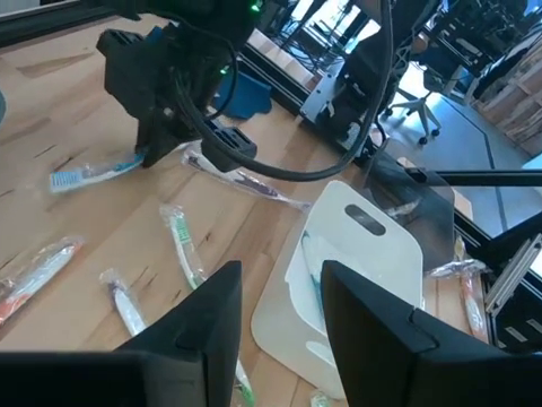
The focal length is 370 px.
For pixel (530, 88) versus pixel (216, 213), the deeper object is pixel (530, 88).
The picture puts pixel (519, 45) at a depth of 195.3 cm.
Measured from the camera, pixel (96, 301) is 28.4 cm away.
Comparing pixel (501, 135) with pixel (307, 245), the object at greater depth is pixel (501, 135).
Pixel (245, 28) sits 29.2 cm from the camera.
